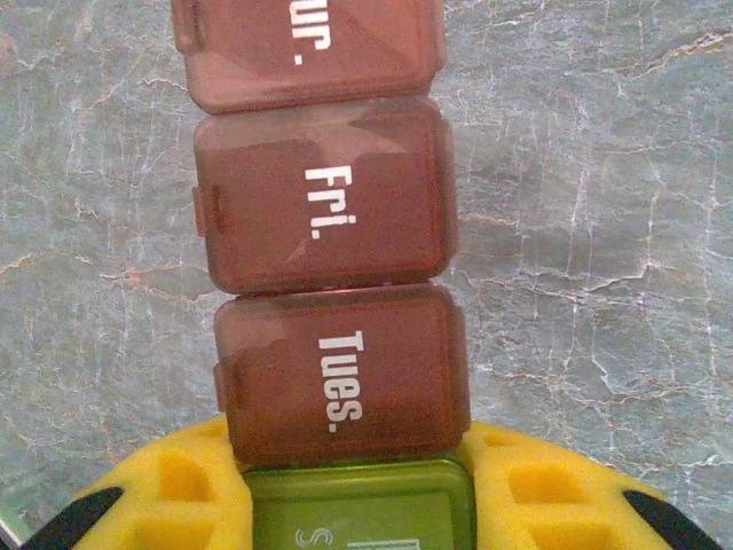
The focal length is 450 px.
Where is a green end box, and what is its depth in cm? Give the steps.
Position in the image: (393, 504)
Edge pixels: (254, 504), (474, 504)
Span in the image = 474 - 254 = 220 px
True span ≈ 3.0 cm
Depth = focal length * true span / span in the image = 450 * 3.0 / 220 = 6.1 cm
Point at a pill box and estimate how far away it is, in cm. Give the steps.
Position in the image: (337, 375)
Edge pixels: (216, 385), (465, 367)
Span in the image = sqrt((465 - 216)^2 + (385 - 367)^2) = 250 px
True span ≈ 4.0 cm
Depth = focal length * true span / span in the image = 450 * 4.0 / 250 = 7.2 cm
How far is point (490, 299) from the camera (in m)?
0.16
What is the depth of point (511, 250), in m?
0.15
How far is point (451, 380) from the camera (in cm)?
7.0
